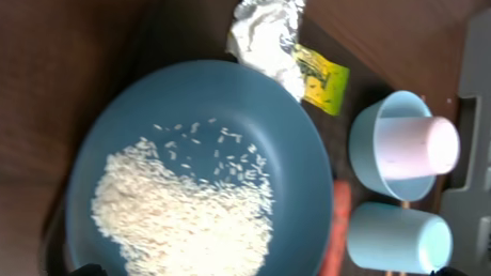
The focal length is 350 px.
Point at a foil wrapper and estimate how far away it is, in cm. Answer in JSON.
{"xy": [269, 11], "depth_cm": 28.0}
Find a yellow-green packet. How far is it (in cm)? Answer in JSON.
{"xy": [326, 75], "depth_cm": 34.6}
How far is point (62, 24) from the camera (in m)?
0.230
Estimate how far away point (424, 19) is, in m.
0.493
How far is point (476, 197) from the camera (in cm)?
46.4
